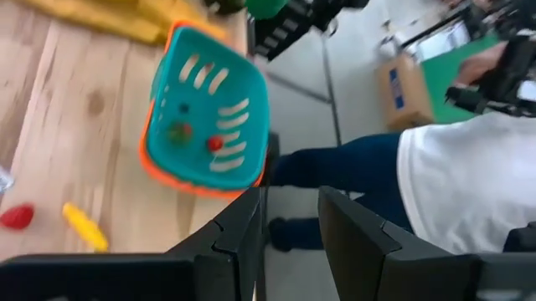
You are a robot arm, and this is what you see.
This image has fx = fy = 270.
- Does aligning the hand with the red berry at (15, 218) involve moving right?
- nope
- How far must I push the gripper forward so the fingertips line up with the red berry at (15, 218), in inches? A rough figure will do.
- approx. 5 inches
